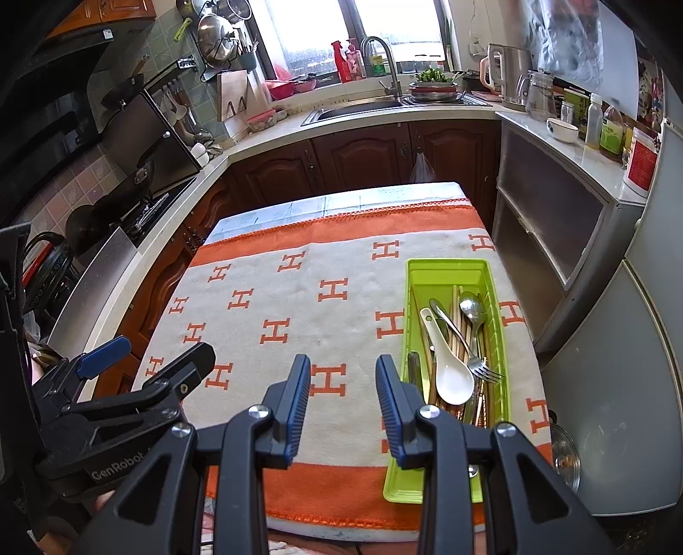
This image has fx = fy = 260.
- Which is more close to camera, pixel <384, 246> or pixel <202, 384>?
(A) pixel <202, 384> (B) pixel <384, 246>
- (A)
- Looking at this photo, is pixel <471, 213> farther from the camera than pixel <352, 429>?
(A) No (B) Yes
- (B)
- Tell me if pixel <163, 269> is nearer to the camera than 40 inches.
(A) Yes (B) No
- (A)
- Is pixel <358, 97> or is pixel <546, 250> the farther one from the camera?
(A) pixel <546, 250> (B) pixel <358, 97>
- (B)
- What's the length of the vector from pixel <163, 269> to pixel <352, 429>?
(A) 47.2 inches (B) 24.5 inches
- (B)
